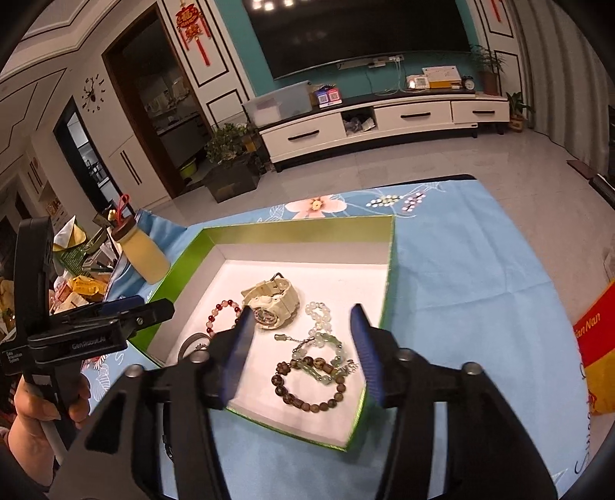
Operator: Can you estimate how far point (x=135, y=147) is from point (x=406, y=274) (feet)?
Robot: 9.5 ft
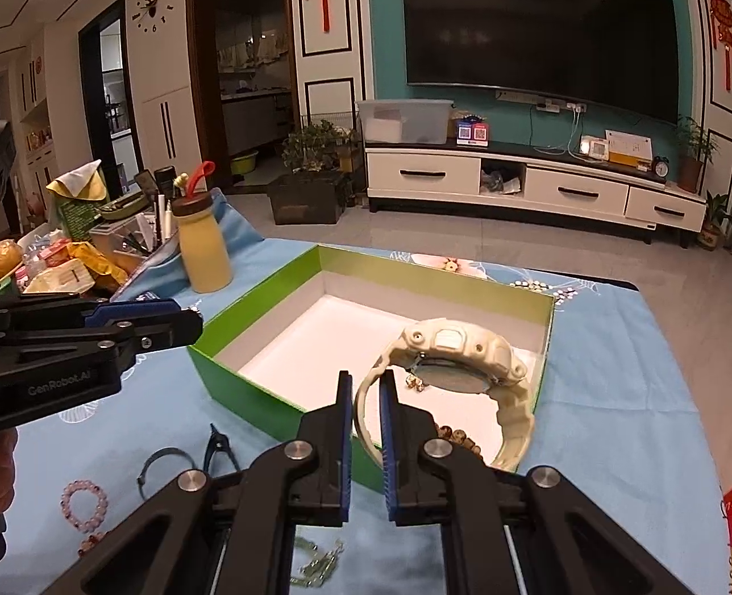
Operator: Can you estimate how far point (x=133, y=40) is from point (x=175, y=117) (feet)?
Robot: 3.2 ft
